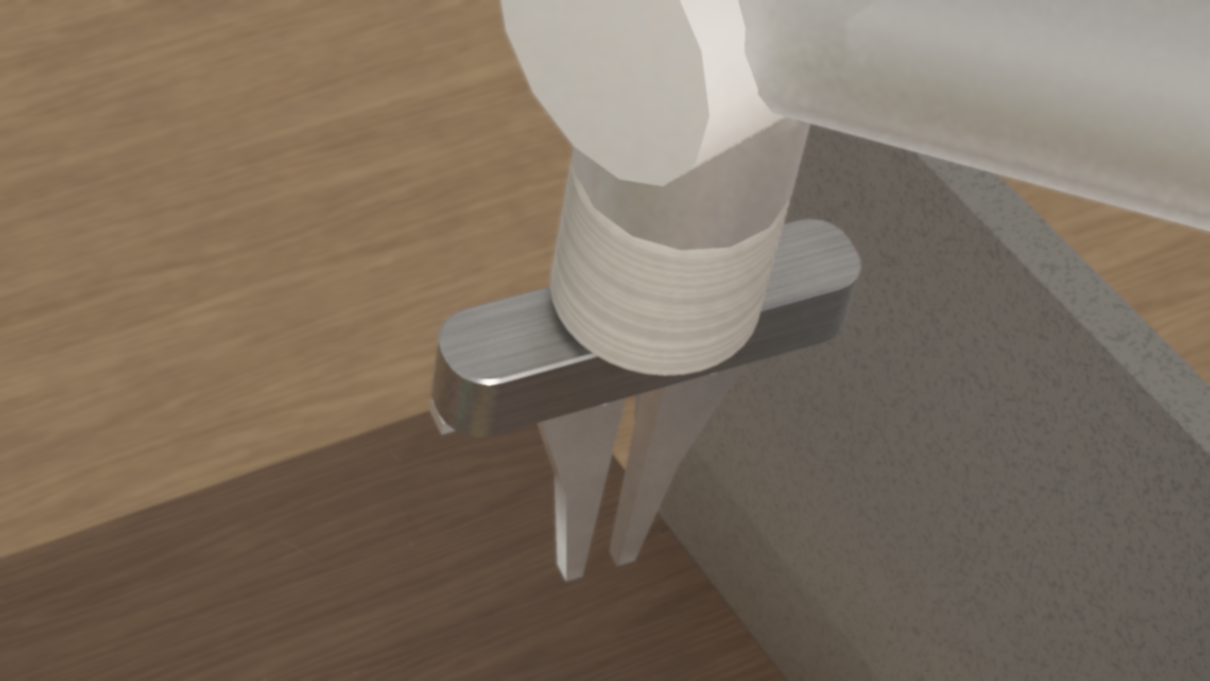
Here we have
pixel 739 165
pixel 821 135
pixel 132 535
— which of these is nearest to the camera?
pixel 739 165

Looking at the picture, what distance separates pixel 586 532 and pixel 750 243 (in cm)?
16.0

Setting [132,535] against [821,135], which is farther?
[132,535]

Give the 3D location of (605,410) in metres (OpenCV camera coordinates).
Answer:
(0.000, 0.020, 0.880)

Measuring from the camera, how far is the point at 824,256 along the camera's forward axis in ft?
2.864

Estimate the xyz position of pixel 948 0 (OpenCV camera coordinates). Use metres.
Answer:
(0.074, -0.073, 0.669)

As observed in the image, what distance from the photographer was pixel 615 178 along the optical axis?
0.786 meters

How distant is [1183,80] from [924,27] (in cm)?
7.0

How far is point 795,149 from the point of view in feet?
2.581

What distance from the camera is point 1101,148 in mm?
643

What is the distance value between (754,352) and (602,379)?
0.159 ft

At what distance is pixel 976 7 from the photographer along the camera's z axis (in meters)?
0.664

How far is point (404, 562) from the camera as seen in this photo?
130.0 centimetres

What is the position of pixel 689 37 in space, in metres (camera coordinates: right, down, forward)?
(0.019, -0.069, 0.709)

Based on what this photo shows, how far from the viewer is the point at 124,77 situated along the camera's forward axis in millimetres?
3005

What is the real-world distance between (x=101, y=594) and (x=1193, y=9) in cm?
75.2

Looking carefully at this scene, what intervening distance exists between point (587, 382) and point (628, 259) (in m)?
0.058

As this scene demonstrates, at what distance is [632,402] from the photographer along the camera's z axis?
267.3 cm

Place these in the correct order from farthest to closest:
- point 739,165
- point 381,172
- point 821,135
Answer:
point 381,172 → point 821,135 → point 739,165

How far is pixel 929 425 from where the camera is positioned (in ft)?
3.904

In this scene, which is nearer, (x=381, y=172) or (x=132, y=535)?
(x=132, y=535)

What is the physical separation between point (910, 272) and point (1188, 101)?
1.788 ft

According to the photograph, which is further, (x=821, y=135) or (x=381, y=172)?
(x=381, y=172)
